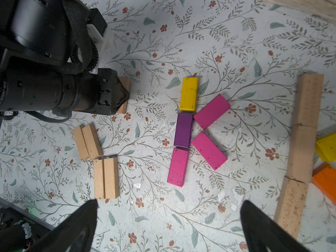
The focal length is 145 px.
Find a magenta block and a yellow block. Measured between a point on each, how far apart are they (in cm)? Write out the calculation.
Magenta block: pixel (177, 167), depth ~ 26.1 cm
Yellow block: pixel (188, 93), depth ~ 27.4 cm
Gap across the image ~ 12.8 cm
Depth gap = 27.4 - 26.1 = 1.3 cm
Total distance = sqrt(gap across the image**2 + depth gap**2) = sqrt(12.8**2 + 1.3**2) = 12.9 cm
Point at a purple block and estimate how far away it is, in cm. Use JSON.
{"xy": [183, 130], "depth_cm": 26.8}
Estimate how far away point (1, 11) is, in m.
0.10
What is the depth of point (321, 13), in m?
0.22
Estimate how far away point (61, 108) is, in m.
0.17
